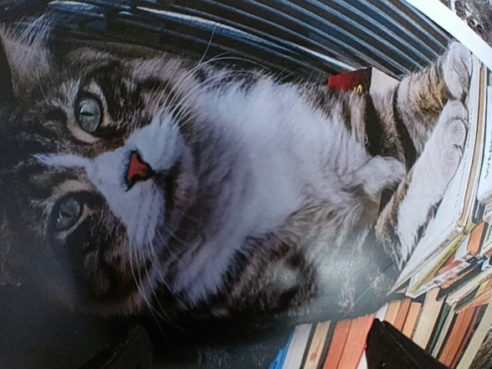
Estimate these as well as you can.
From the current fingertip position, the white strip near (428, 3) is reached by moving nine centimetres to the right, thirteen centimetres up and seven centimetres forward.
